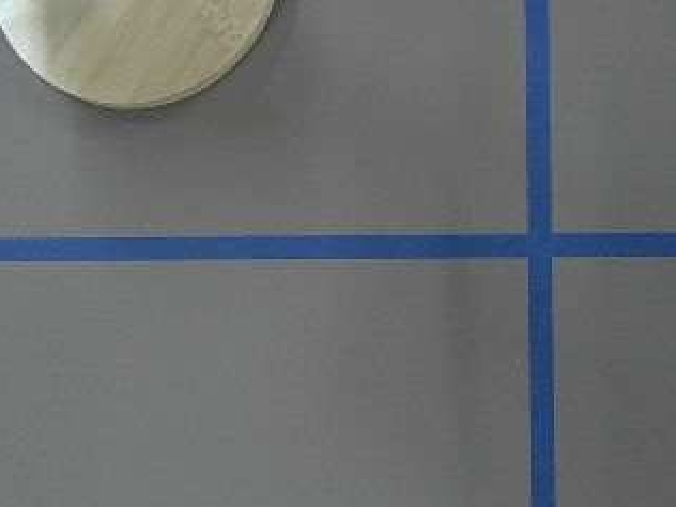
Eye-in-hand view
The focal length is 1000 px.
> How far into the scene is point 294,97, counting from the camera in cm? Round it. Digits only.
43
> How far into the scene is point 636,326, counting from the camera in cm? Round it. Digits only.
40
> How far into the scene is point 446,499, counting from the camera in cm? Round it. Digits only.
40
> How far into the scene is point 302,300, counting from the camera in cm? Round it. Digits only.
42
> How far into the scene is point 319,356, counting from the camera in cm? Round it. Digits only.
41
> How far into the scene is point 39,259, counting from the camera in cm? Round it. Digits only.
43
